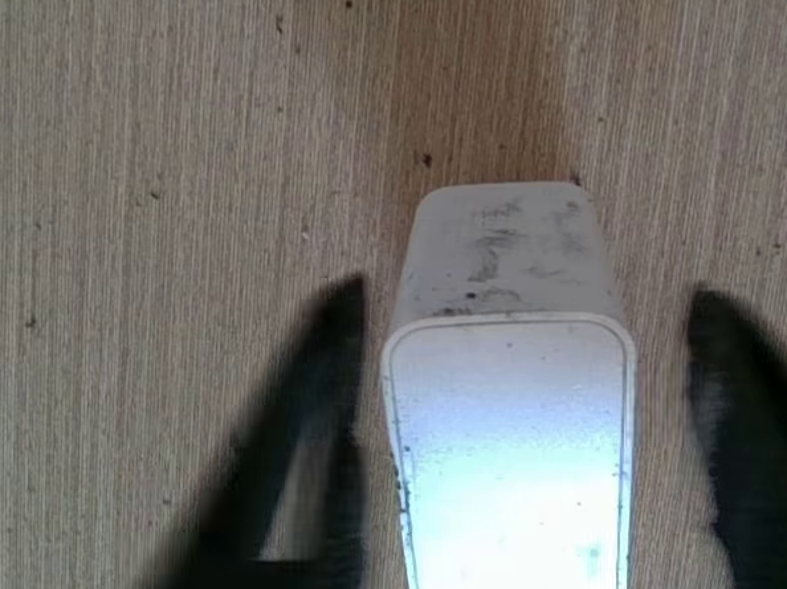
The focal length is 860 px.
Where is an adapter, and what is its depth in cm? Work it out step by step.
Pixel: (516, 475)
Endpoints: (395, 471), (632, 471)
Size in pixels = 632 − 395 = 237 px
Physical size ≈ 2.7 cm
Distance = focal length × physical size ÷ size in pixels = 860 × 2.7 ÷ 237 = 9.8 cm
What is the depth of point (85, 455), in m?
0.16
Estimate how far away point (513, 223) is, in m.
0.11
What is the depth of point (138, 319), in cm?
15.6
